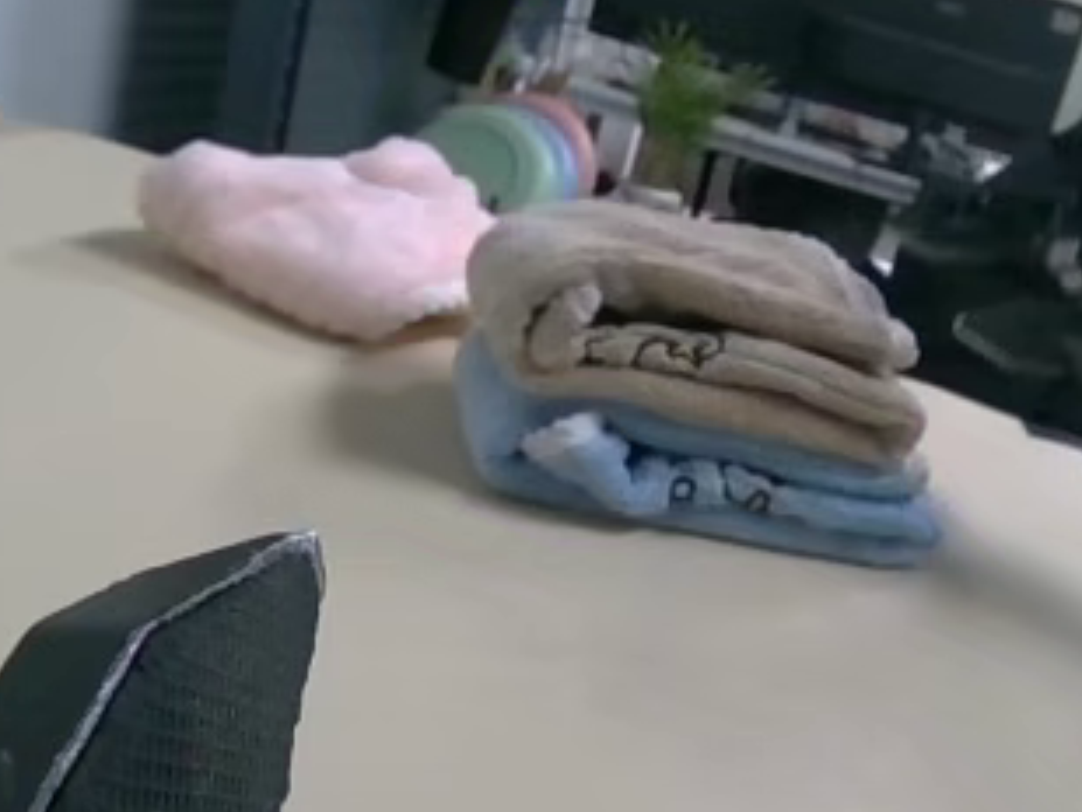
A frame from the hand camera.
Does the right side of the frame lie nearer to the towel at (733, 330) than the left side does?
Yes.
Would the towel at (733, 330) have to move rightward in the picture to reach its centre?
No.
